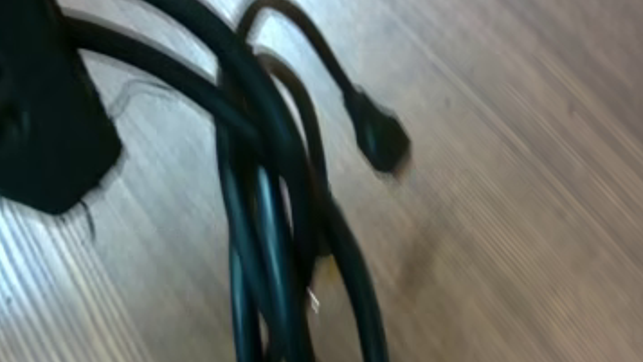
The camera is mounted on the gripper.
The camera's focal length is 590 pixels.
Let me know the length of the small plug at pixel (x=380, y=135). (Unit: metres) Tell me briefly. I'd put the small plug at pixel (x=380, y=135) at 0.053 m.
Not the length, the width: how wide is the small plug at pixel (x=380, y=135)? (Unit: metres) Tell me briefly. I'd say 0.025 m.
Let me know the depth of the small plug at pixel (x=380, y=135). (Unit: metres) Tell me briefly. Looks like 0.327 m.
